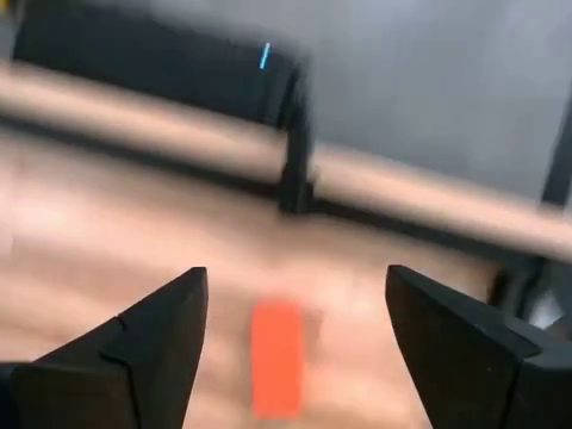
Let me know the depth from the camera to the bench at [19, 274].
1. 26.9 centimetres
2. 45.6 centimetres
1
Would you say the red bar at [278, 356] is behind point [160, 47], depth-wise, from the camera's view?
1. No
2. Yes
1
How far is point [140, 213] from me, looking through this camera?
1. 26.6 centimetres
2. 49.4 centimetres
1
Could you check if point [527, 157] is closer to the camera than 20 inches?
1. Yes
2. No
1
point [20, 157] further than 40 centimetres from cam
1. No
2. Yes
1
